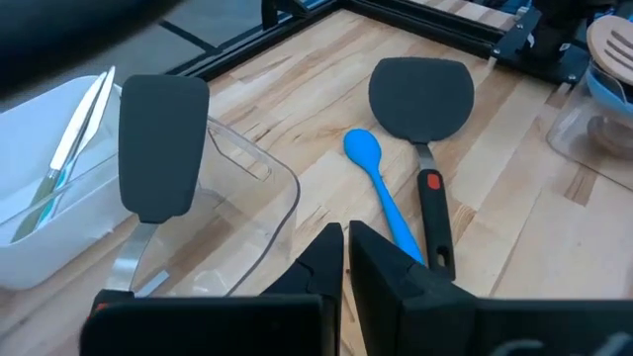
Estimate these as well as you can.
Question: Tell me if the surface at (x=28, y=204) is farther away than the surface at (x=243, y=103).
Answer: no

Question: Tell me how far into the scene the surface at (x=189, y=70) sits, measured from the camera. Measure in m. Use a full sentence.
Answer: The camera is separated from the surface at (x=189, y=70) by 0.468 m.

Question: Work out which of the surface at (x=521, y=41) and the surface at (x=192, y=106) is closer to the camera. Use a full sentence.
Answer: When the surface at (x=521, y=41) and the surface at (x=192, y=106) are compared by distance to the camera, the closer is the surface at (x=192, y=106).

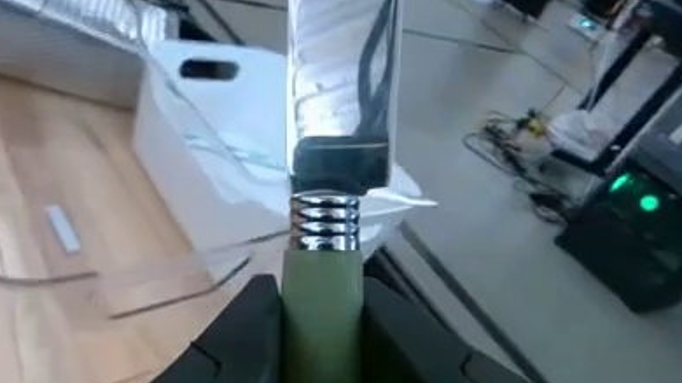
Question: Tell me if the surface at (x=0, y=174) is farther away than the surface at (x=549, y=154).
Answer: no

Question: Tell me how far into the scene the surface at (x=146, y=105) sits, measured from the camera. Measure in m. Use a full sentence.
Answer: The camera is separated from the surface at (x=146, y=105) by 0.401 m.

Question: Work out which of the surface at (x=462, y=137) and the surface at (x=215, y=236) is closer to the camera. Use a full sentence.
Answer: When the surface at (x=462, y=137) and the surface at (x=215, y=236) are compared by distance to the camera, the closer is the surface at (x=215, y=236).

